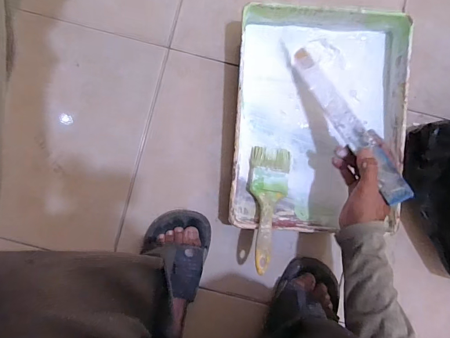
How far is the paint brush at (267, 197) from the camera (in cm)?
54.7
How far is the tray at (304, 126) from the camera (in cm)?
57.8
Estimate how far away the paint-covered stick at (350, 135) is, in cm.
51.9
